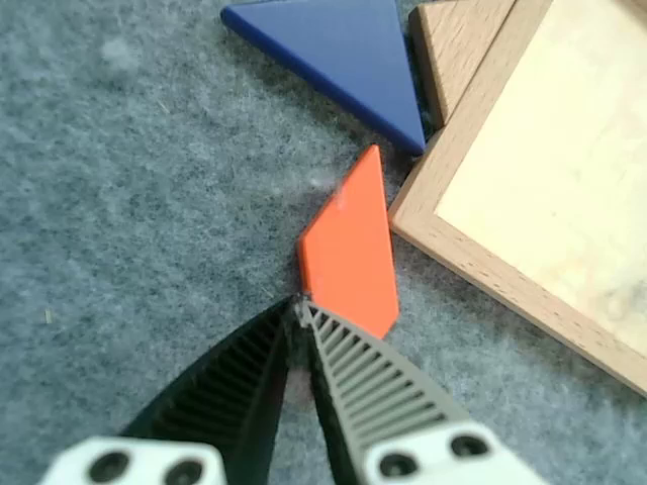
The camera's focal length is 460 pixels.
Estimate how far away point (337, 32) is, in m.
0.119
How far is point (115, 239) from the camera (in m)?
0.116
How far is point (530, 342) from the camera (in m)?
0.146
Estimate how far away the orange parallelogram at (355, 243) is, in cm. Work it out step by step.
Real size ≈ 2.6 cm
Endpoints: (297, 251), (391, 239)
Size in the image = sqrt((391 - 297)^2 + (251 - 239)^2) = 95 px
Depth = focal length * real size / size in the image = 460 * 2.6 / 95 = 12.6 cm
